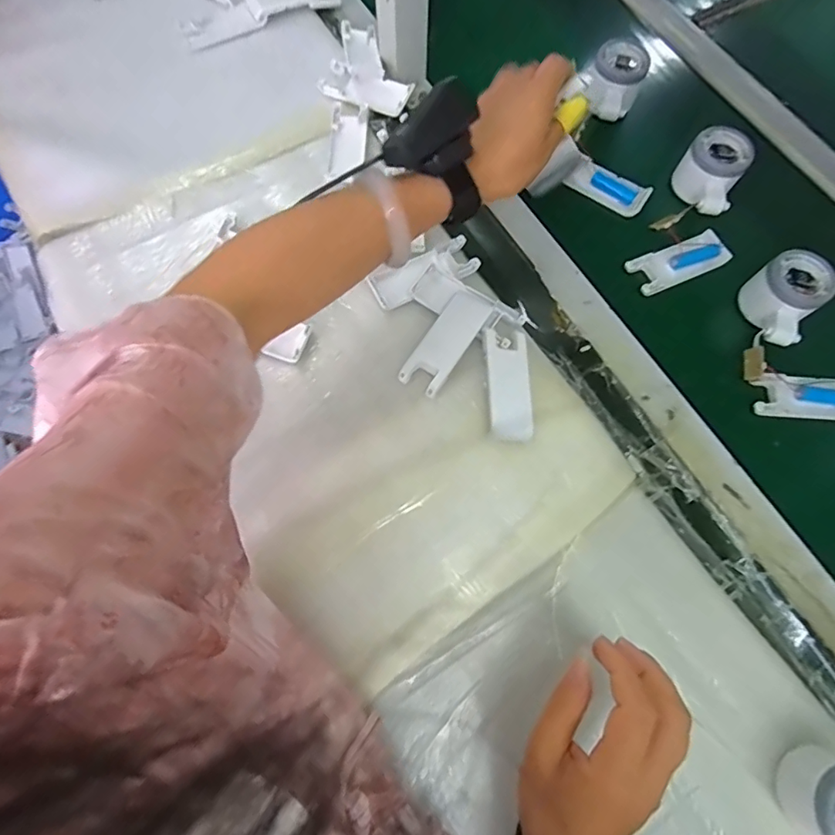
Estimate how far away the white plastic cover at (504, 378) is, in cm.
42.6
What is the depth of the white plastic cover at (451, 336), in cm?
44.4
